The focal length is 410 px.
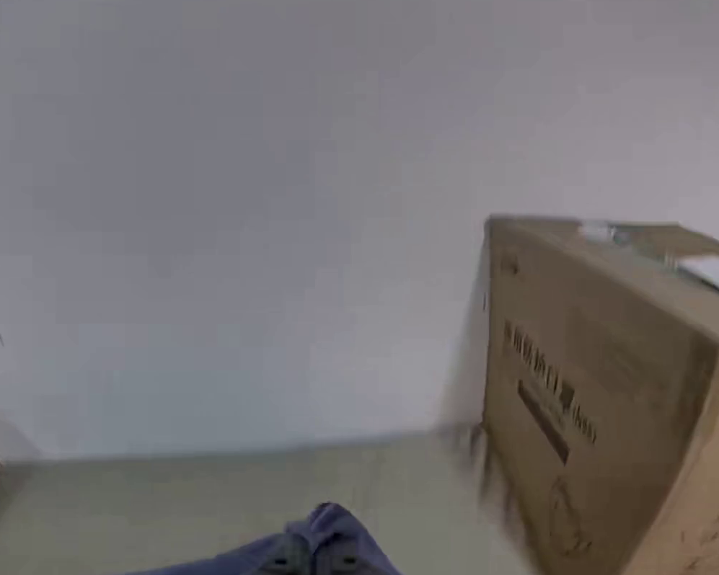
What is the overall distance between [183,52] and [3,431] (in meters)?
1.114

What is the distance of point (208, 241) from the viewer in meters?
0.788

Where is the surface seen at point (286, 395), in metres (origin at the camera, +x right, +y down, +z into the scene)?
(-0.164, 0.243, 0.895)

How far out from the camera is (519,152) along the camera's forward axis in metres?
0.796

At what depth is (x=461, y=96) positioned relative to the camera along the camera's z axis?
755mm

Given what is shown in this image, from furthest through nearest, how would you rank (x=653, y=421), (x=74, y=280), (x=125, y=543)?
(x=74, y=280)
(x=125, y=543)
(x=653, y=421)

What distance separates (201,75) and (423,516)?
3.144 ft

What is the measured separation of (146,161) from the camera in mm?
728

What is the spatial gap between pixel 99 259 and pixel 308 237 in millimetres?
451

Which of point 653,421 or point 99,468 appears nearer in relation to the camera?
point 653,421

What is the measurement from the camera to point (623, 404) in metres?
0.401

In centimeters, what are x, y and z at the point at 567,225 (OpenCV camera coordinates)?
(44.2, -14.8, 81.4)

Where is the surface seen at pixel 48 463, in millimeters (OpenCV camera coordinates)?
(-904, 476, 875)

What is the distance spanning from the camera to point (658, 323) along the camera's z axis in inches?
13.54

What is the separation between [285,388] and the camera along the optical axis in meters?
0.890

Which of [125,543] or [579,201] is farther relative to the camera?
[579,201]

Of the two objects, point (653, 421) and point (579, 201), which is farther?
point (579, 201)

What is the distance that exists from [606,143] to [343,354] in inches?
30.12

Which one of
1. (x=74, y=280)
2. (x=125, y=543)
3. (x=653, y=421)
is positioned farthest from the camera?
(x=74, y=280)

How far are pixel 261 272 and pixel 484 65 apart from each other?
61.8cm

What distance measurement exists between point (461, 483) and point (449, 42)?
894 mm

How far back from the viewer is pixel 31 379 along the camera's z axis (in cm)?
80.4

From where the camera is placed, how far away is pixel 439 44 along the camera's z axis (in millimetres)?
720
